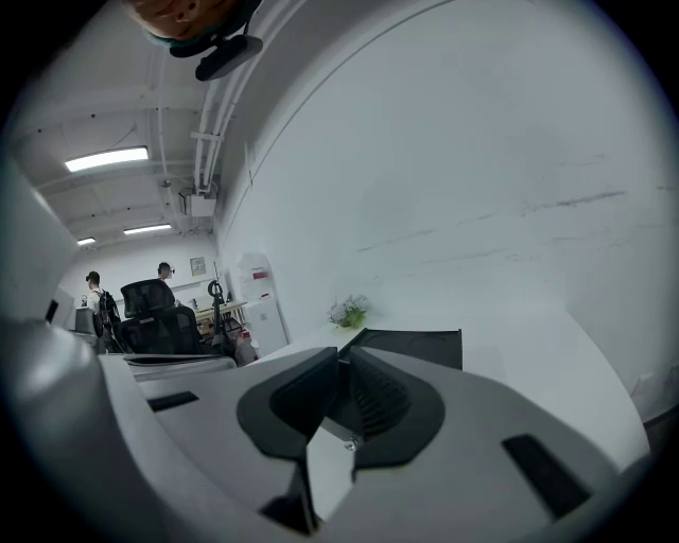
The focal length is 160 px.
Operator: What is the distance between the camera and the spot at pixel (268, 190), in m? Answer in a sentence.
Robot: Measured from the camera, the spot at pixel (268, 190) is 1.192 m away.
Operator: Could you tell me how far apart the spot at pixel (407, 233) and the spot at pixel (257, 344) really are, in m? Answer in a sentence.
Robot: The distance from the spot at pixel (407, 233) to the spot at pixel (257, 344) is 1.471 m.
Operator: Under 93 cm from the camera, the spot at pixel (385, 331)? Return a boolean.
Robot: True
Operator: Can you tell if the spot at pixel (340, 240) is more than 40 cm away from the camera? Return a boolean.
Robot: True
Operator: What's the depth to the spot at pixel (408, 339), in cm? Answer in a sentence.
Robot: Measured from the camera, the spot at pixel (408, 339) is 31.5 cm away.
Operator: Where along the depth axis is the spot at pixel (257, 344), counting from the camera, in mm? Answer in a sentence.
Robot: Seen from the camera, the spot at pixel (257, 344) lies at a depth of 1269 mm.
